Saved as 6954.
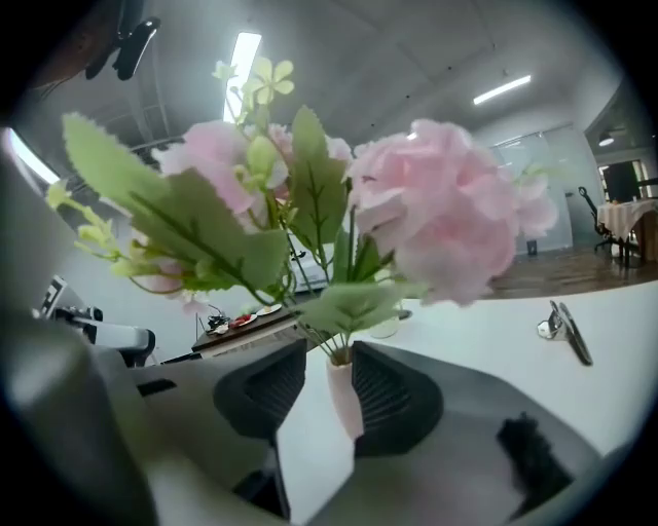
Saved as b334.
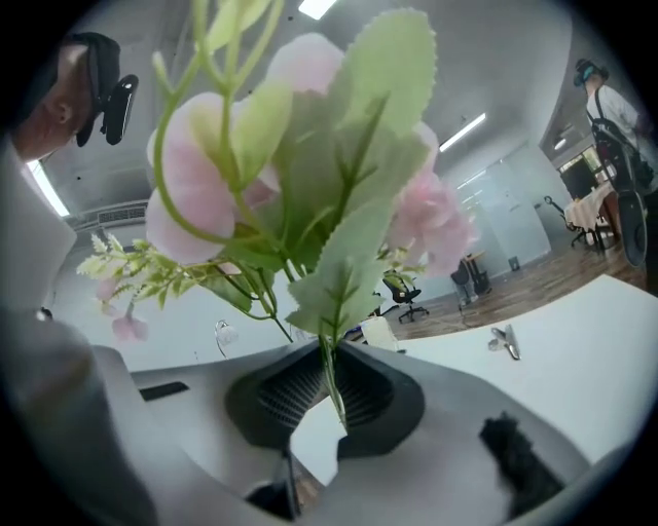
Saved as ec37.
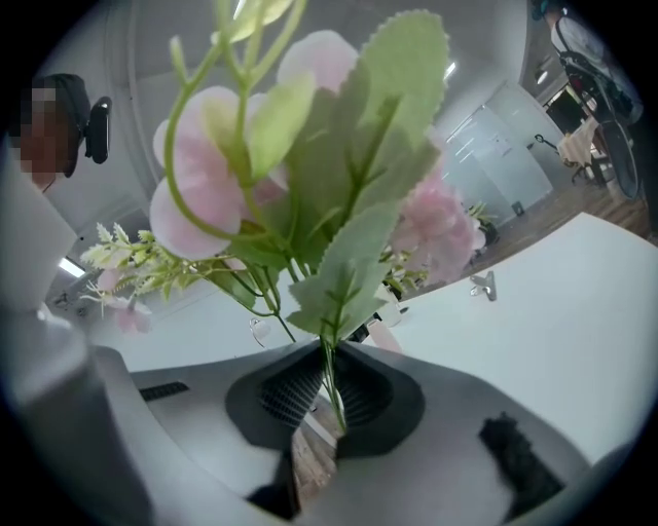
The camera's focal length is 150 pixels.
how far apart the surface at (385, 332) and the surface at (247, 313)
285.4 centimetres
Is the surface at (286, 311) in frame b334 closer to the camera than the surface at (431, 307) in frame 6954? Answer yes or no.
No
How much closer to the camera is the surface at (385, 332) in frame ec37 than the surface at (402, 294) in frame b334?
289.1 centimetres
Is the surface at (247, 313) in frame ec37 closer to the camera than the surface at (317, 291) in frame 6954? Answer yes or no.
No
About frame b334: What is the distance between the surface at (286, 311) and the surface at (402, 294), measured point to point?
250.8 centimetres
